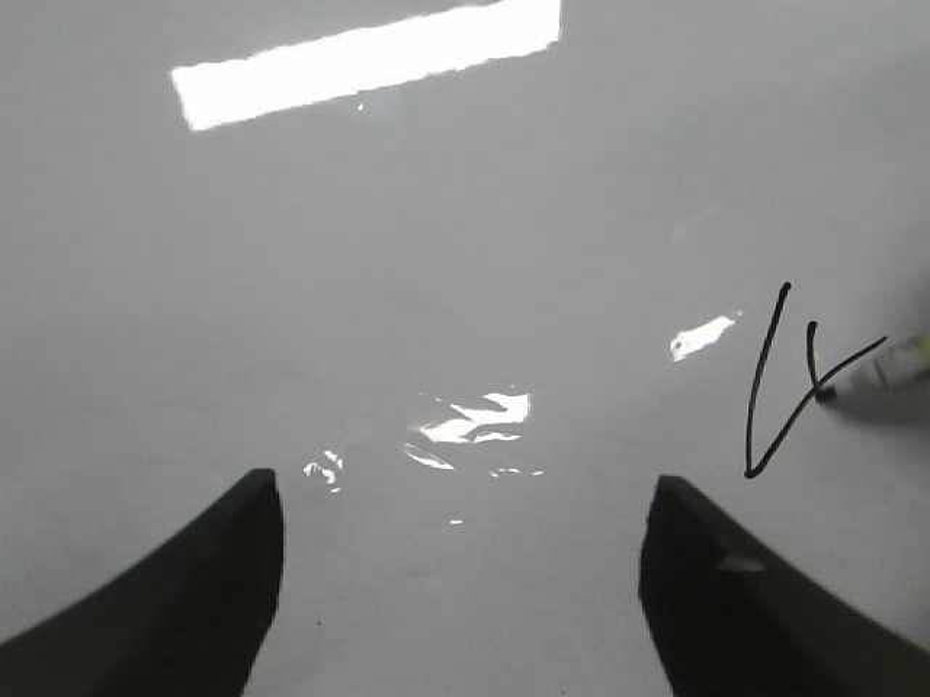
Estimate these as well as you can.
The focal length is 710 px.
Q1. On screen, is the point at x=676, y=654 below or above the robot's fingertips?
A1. below

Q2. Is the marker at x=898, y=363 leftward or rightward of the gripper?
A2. right

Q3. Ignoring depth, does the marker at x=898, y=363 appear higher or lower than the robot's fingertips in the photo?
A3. higher

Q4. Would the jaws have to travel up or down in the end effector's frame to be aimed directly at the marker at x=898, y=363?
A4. down

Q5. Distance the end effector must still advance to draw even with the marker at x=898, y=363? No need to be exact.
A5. approx. 13 centimeters

